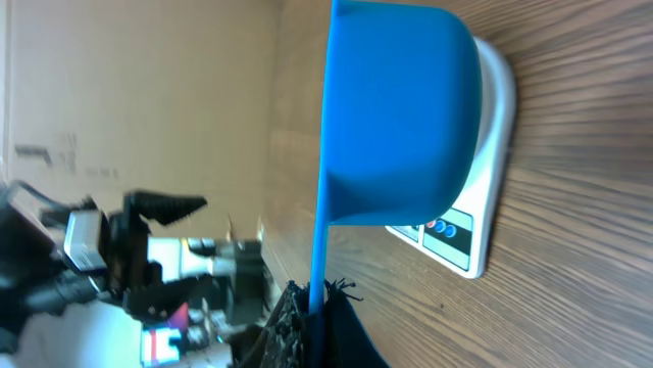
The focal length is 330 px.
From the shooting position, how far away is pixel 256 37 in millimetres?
1013

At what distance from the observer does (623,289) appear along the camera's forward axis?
209 millimetres

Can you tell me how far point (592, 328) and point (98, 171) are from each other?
3.542 feet

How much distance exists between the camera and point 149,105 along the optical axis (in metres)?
0.932

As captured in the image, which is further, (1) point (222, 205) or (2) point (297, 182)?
(1) point (222, 205)

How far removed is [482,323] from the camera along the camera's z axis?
305 mm

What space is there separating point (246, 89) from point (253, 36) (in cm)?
16.0

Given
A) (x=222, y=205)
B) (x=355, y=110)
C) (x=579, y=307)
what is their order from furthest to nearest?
(x=222, y=205) → (x=579, y=307) → (x=355, y=110)

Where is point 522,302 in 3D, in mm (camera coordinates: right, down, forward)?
(164, 98, 269)

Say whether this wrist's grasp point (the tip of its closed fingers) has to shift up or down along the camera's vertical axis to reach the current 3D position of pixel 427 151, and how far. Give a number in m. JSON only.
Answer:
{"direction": "up", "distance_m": 0.044}

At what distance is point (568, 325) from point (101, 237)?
395 millimetres

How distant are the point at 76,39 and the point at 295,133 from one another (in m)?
0.606

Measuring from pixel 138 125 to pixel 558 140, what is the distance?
99.0cm

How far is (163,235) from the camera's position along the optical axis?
3.374ft

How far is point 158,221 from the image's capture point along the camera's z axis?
15.83 inches

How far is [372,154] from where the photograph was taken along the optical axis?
3.78 inches

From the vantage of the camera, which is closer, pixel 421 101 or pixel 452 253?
pixel 421 101

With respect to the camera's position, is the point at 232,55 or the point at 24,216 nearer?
the point at 24,216

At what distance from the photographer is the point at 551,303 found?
0.248m

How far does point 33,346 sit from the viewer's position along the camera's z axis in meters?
0.406

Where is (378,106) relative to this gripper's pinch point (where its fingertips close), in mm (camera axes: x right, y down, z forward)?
(16, -57, 2)

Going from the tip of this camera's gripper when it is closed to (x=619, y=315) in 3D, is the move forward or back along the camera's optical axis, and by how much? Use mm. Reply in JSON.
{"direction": "forward", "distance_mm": 115}

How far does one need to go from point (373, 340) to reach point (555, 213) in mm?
317

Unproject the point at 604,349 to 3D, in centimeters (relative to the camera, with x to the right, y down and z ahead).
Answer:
(18.5, 10.9, 21.6)

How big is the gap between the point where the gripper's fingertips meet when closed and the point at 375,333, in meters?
0.418

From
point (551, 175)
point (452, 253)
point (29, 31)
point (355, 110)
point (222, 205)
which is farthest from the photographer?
point (222, 205)

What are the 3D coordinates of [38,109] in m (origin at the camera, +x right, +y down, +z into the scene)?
(-0.731, -0.186, 0.838)
